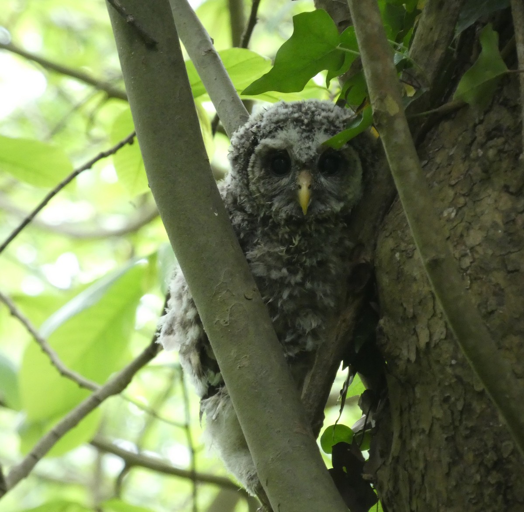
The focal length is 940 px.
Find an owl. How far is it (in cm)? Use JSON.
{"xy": [278, 251], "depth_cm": 59.2}
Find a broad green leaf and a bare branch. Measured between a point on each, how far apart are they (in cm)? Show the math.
Broad green leaf: pixel (82, 345), depth ≈ 72.8 cm
Bare branch: pixel (162, 465), depth ≈ 77.6 cm
Difference in the image plane ≈ 11.8 cm
Depth difference = 77.6 − 72.8 = 4.8 cm
Distance = √(difference in the image plane² + depth difference²) = √(11.8² + 4.8²) = 12.7 cm
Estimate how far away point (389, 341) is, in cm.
48.8
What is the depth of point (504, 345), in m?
0.455
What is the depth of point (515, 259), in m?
0.463
